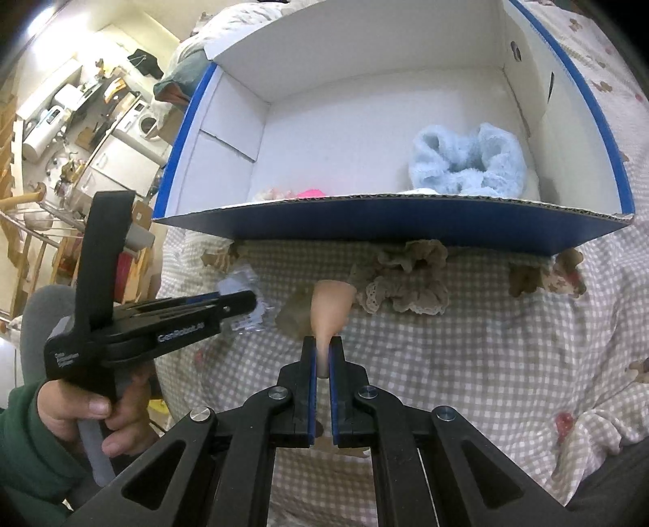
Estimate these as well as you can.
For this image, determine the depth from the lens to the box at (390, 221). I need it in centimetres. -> The box at (390, 221) has a depth from the camera of 12.7 cm.
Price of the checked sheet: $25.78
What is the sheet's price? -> $25.78
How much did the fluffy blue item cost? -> Can't tell from the photo.
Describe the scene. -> A black two-fingered gripper holds a tan, rounded object over a checked sheet, next to an open white box with blue edges. The box has a fluffy light blue item and something pink inside. On the left, a hand grips a black handle, and a cluttered room with a washing machine and wooden railings is behind it.
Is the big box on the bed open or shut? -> The big box is open, with its inside showing.
